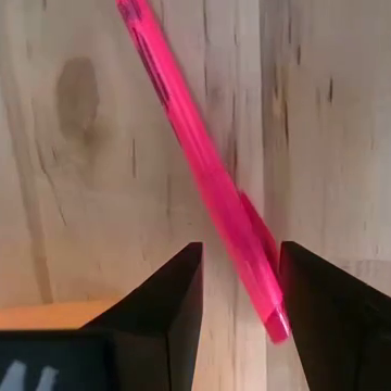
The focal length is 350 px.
> To reach the pink pen @ (197, 142), how far do I go left or right, up or down, forward or back?
[A] 16 millimetres to the left, 31 millimetres up, 21 millimetres forward [B] 16 millimetres to the left, 31 millimetres down, 21 millimetres forward
[A]
